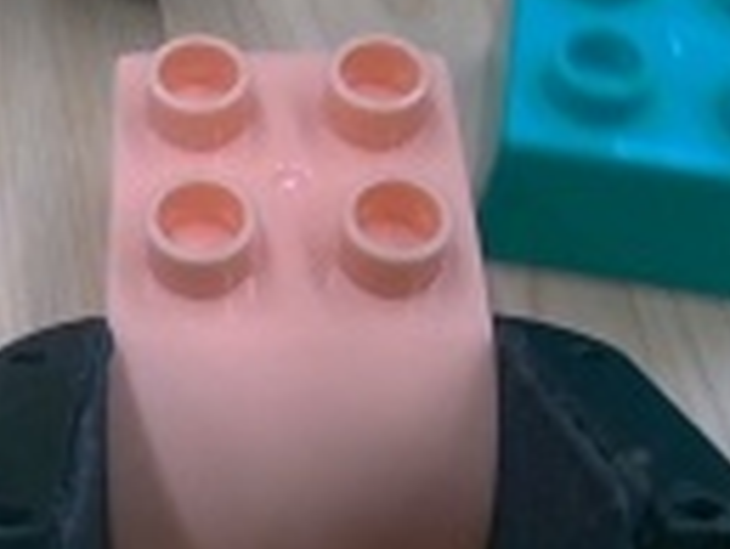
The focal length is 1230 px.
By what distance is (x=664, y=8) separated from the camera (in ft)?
0.415

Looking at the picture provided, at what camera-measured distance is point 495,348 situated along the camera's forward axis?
0.088m

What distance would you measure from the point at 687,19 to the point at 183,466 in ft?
0.231

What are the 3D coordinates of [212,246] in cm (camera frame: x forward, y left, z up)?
(9.0, 1.1, 0.2)

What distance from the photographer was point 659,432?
7.6 centimetres

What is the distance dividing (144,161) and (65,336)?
16 mm

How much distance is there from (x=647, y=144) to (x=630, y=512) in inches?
2.08

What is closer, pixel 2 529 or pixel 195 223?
pixel 2 529

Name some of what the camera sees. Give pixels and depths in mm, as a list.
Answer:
- teal brick (664, 99): 119 mm
- pink brick (297, 319): 86 mm

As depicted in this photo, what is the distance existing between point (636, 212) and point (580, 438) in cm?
4.8

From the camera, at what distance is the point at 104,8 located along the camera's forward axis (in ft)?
0.474

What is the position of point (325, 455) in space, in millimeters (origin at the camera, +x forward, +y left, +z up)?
(87, 3, -13)

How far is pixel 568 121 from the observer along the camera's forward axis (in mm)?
116

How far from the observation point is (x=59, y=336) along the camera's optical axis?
0.281 feet

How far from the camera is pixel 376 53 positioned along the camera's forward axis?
9.8 centimetres

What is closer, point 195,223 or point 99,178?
point 195,223

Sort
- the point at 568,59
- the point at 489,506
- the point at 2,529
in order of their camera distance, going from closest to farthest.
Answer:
the point at 2,529 < the point at 489,506 < the point at 568,59

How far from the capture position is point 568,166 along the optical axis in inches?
4.56
